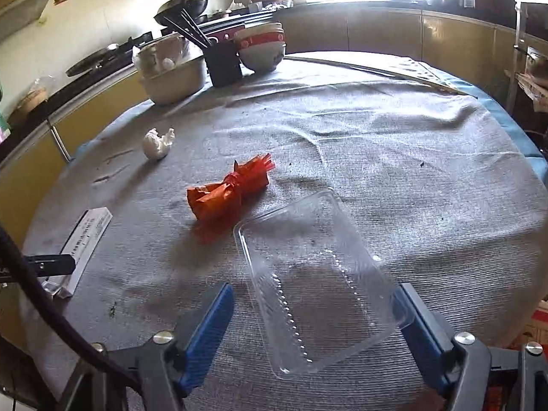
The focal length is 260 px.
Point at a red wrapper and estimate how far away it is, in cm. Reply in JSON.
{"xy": [213, 201], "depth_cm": 18.3}
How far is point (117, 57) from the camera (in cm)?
55.8
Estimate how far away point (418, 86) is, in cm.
36.9
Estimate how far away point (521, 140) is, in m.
0.23
